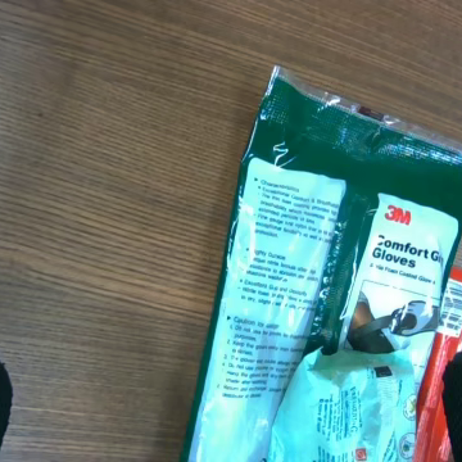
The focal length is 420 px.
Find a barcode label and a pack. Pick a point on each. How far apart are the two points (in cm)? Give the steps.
Barcode label: pixel (456, 294), depth ≈ 23.8 cm
Pack: pixel (353, 185), depth ≈ 21.3 cm
Offset in the image plane ≈ 9.0 cm
Depth offset = 23.8 - 21.3 = 2.5 cm
Straight-line distance = √(offset in the image plane² + depth offset²) = √(9.0² + 2.5²) = 9.3 cm
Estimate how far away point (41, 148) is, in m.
0.19
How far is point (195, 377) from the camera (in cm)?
20.8
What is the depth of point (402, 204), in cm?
21.9
